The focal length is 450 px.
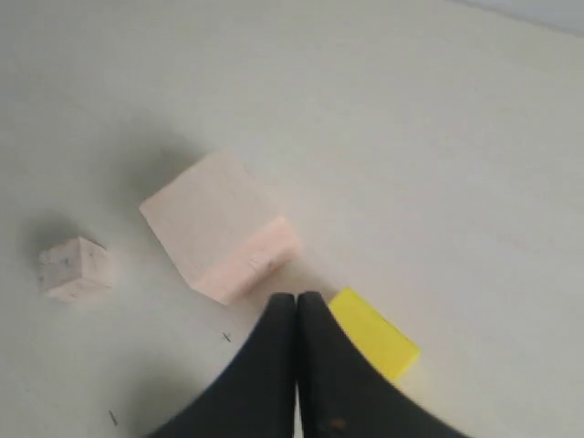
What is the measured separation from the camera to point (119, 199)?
1.456 feet

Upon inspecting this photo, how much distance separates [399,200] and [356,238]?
0.048 metres

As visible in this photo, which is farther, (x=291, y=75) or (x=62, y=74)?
(x=62, y=74)

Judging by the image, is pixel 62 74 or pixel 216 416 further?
pixel 62 74

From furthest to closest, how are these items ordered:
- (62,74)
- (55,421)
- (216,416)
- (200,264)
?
(62,74) > (55,421) > (200,264) > (216,416)

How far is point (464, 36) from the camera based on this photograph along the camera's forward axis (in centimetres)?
42.9

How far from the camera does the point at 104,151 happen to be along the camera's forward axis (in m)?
0.474

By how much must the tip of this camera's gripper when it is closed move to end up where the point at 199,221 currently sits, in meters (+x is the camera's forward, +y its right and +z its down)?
(0.195, -0.066, -0.020)

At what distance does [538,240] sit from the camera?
33.6 centimetres

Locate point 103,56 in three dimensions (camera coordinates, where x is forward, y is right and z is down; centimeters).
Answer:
(53.7, -22.2, -17.2)

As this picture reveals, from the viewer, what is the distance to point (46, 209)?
0.460 meters

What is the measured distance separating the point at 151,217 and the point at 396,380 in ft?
0.647

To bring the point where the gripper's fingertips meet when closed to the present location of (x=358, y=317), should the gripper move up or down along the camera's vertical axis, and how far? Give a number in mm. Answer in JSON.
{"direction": "down", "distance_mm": 39}

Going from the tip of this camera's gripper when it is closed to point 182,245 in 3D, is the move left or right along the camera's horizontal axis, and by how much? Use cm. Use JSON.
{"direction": "left", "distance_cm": 7.6}

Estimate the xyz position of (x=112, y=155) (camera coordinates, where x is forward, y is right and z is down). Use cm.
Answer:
(46.9, -18.5, -4.8)

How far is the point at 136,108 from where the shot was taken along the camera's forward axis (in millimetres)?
488

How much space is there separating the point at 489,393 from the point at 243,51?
1.277 ft

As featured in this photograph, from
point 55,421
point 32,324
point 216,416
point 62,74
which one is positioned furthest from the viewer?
point 62,74

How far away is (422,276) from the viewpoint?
1.129 ft

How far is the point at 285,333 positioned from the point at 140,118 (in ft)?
1.431

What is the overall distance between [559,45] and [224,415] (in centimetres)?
45.0

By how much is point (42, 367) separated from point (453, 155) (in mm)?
394

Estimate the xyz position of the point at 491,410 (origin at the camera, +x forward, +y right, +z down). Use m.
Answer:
(0.299, 0.132, 0.137)

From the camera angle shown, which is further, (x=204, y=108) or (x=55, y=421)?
(x=204, y=108)

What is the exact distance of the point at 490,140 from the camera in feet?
1.239

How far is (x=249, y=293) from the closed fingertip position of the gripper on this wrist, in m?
0.255

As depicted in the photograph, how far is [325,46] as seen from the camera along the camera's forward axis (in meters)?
0.463
